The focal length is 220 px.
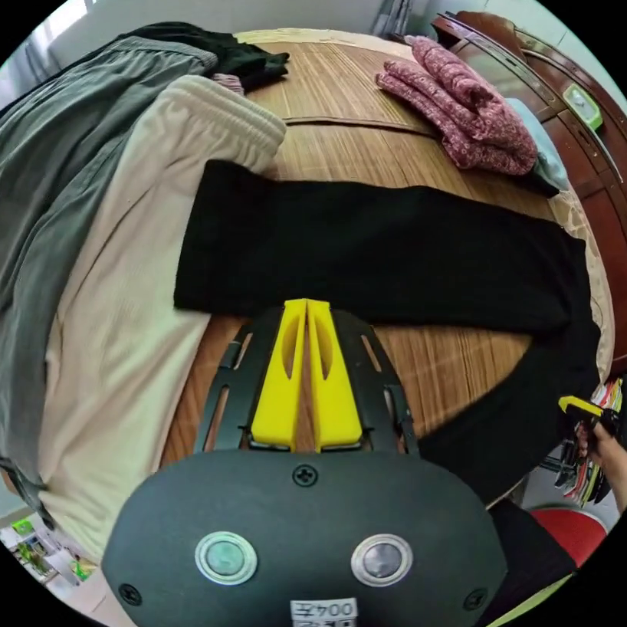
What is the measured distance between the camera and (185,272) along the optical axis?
0.21m

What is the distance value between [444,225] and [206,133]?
0.37 metres

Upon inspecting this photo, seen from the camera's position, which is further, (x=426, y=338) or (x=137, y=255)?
(x=426, y=338)

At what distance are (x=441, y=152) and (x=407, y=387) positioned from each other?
470 millimetres

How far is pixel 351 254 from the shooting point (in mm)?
263

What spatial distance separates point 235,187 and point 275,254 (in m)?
0.11

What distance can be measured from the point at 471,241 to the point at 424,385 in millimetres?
244

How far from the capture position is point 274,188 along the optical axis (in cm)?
26.7

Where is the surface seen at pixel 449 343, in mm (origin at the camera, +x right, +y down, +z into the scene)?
(194, 44, 272)

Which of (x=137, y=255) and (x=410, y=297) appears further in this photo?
(x=410, y=297)

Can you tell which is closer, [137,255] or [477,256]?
[137,255]

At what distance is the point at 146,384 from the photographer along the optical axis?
0.20m

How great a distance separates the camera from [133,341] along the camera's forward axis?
0.19m

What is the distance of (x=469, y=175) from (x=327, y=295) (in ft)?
1.43

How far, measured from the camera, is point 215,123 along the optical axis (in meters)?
0.20

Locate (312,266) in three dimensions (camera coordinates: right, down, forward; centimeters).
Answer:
(-0.1, -5.6, 25.4)

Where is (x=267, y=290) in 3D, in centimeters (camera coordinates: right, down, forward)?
(-5.3, -2.7, 24.4)

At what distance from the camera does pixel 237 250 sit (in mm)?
237

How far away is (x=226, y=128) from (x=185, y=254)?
0.18m

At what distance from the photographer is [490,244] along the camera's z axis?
0.974 feet

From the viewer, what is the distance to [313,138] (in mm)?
296
